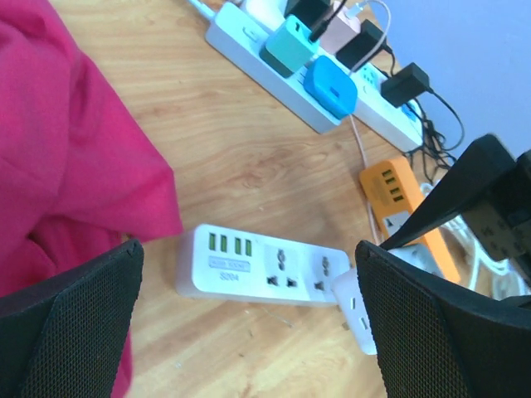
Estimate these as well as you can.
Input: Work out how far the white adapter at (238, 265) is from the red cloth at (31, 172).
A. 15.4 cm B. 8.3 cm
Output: A. 15.4 cm
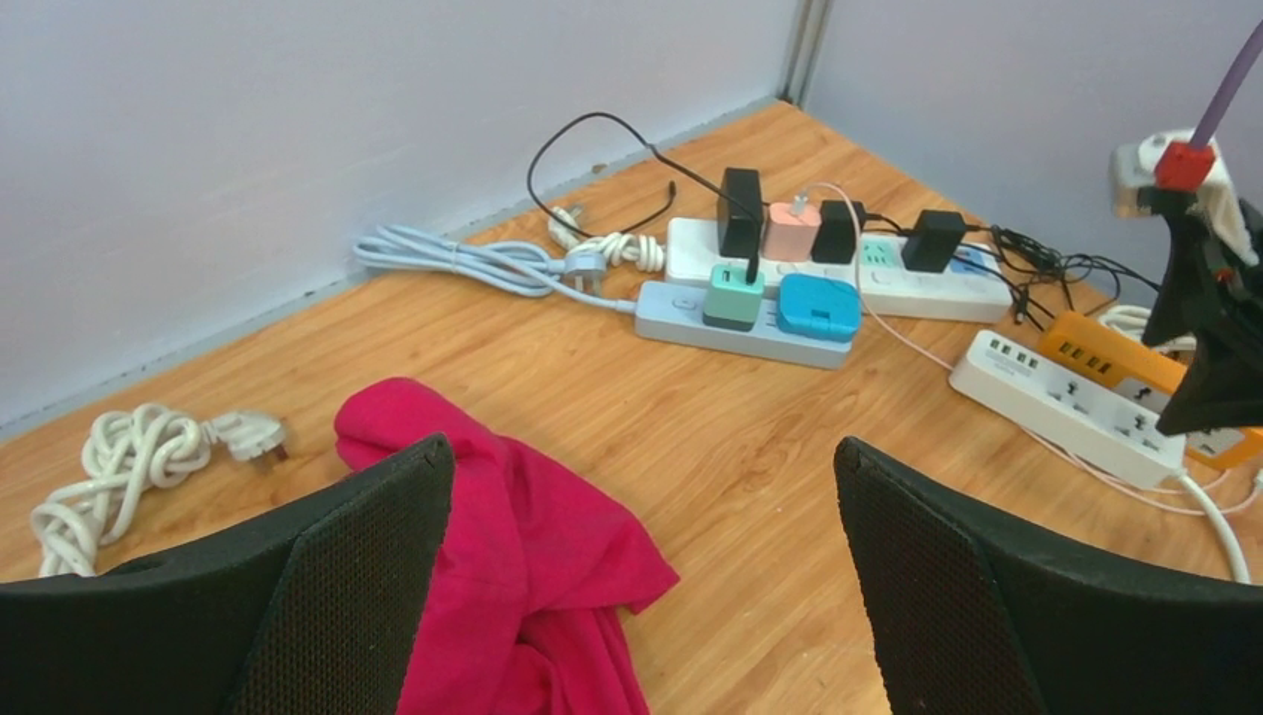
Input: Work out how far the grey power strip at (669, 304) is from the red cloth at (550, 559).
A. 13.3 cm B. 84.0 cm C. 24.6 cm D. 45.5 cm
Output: C. 24.6 cm
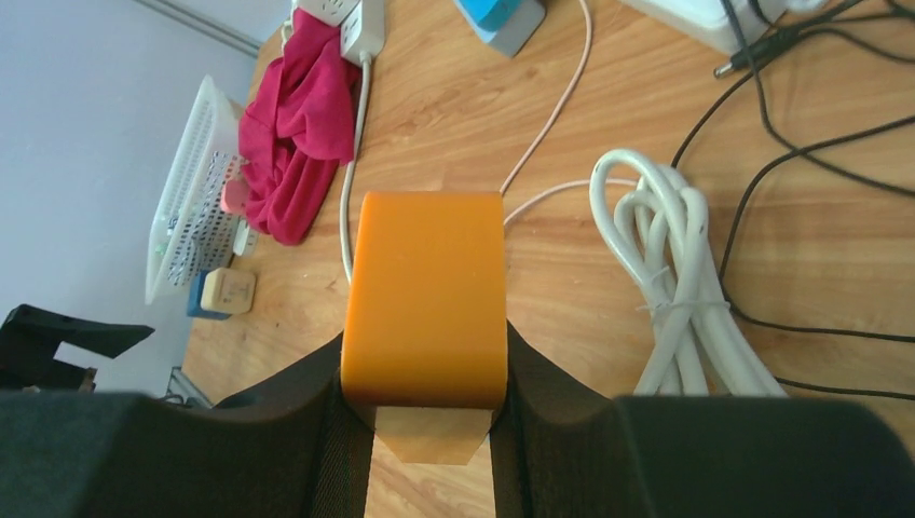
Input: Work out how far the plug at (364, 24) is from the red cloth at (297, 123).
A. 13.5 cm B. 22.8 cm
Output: A. 13.5 cm
